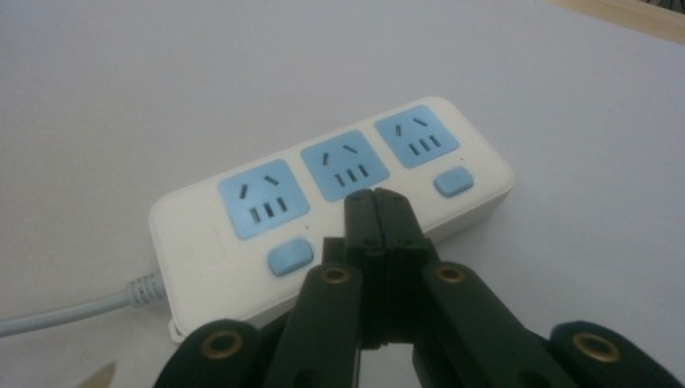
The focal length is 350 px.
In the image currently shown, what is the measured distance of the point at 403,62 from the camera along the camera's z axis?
256 millimetres

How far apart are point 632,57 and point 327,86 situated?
0.233 m

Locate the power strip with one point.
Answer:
(340, 201)

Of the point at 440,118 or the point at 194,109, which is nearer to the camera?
the point at 440,118

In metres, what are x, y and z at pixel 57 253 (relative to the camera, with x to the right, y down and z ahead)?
(-0.144, 0.030, 0.176)

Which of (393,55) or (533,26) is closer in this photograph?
(393,55)

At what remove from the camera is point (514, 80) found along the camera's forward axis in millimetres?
248

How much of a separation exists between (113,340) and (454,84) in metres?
0.246

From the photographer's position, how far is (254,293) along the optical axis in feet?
0.455

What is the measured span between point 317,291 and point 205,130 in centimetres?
18.3

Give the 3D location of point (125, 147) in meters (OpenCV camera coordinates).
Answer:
(-0.131, -0.028, 0.211)

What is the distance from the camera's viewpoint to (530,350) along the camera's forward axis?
0.052 m

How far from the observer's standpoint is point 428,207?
15.9 cm

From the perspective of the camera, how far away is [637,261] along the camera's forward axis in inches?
7.09

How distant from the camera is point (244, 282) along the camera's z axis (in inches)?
5.54

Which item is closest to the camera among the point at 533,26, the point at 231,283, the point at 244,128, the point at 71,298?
the point at 231,283

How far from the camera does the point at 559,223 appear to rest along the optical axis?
0.625 ft

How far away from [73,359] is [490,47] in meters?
0.316
